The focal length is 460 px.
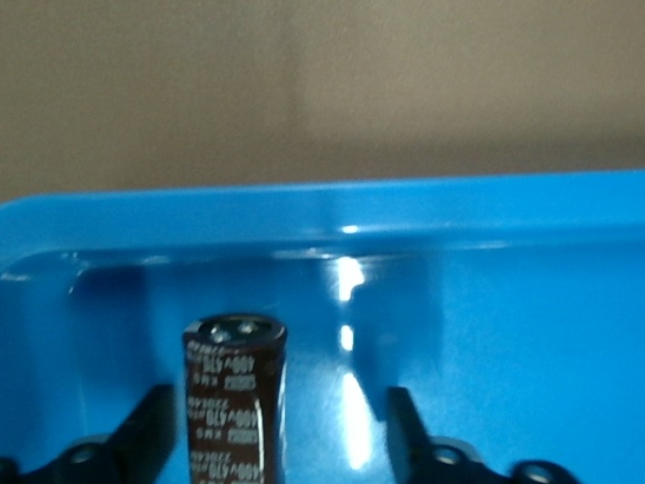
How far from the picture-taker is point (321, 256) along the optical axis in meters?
0.143

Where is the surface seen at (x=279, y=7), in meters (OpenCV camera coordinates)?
(-0.012, -0.067, 0.131)

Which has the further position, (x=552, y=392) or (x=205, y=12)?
(x=552, y=392)

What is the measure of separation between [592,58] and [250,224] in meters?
0.119

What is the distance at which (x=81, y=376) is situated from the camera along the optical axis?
0.142 metres

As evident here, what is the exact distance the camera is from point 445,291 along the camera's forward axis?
0.150 m

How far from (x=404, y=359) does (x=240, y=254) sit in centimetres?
6.4

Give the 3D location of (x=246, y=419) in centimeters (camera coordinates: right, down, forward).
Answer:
(-2.0, 4.7, 12.0)

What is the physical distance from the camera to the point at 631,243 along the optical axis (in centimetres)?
15.4

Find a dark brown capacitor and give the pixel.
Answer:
(237, 425)

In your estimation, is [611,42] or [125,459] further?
[611,42]

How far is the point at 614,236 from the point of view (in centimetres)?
15.2

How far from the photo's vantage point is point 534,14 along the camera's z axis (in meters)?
0.139

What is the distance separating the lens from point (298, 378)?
15.0 centimetres

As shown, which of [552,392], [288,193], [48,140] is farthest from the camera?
[552,392]

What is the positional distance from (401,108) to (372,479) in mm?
126

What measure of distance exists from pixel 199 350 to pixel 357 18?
0.341 feet

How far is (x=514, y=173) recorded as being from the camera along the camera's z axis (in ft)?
0.481
